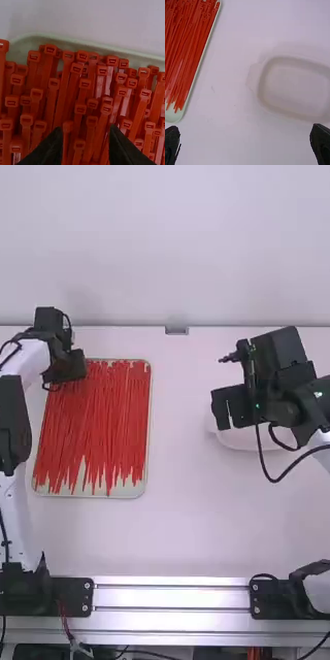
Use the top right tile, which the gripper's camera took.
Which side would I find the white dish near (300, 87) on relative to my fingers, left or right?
Right, as far as I can tell.
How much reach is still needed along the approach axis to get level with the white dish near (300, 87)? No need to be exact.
About 23 cm.
